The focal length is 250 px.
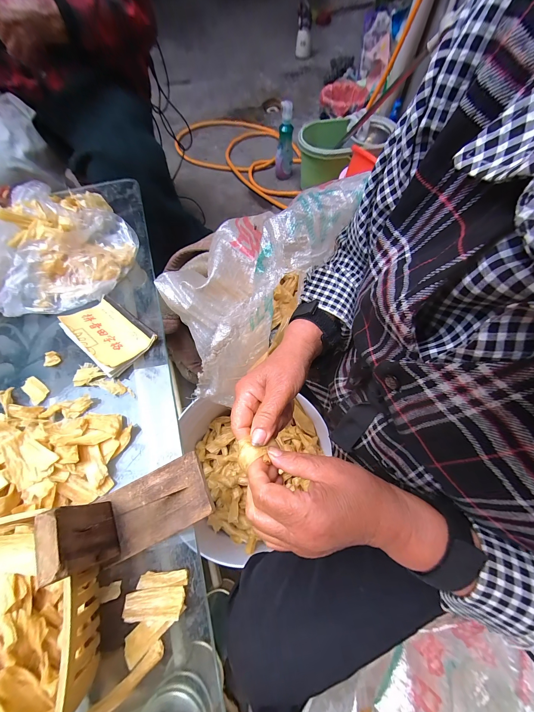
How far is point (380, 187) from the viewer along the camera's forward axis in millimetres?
226

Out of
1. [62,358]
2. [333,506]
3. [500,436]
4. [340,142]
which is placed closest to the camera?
[500,436]

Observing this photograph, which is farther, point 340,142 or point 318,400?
point 340,142

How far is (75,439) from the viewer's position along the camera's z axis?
0.338 metres

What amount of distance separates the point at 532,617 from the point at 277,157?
162.4 cm

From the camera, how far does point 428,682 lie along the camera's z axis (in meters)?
0.326

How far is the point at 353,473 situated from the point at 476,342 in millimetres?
130

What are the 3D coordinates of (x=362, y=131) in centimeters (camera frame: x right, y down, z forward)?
(45.7, -107.8, 119.1)

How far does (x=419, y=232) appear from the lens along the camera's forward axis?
0.631ft

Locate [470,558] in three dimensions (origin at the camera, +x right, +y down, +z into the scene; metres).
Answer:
(0.146, 0.145, 0.178)

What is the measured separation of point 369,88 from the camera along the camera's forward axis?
1362 millimetres

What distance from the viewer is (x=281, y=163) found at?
127.8cm

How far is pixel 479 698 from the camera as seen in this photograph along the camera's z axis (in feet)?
1.174

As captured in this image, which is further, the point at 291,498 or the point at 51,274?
the point at 51,274

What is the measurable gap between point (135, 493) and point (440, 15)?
70.78 inches

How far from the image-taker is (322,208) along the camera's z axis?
0.882 feet

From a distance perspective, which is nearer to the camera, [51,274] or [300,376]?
[300,376]

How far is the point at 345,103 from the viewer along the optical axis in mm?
1236

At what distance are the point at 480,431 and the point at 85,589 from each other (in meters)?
0.385

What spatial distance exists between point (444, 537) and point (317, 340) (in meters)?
0.199

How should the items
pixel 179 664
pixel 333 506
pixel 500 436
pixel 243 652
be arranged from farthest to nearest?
pixel 179 664, pixel 243 652, pixel 333 506, pixel 500 436

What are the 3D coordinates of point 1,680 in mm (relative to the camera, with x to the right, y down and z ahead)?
(-213, 260, 199)

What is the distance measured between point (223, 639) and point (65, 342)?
553mm
